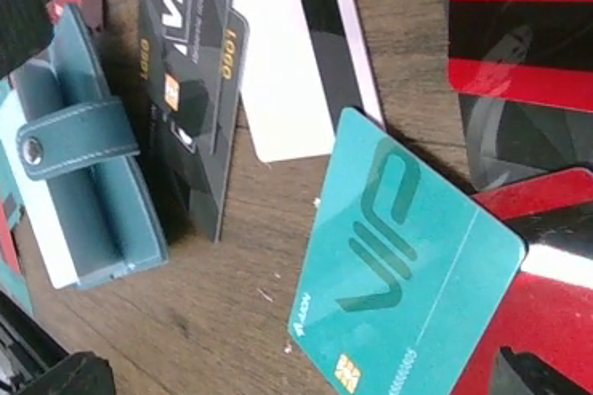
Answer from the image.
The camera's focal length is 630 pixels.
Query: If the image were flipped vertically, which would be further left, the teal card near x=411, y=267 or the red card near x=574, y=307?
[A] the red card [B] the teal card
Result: B
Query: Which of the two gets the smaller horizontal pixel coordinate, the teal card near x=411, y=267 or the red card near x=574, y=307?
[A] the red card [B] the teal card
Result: B
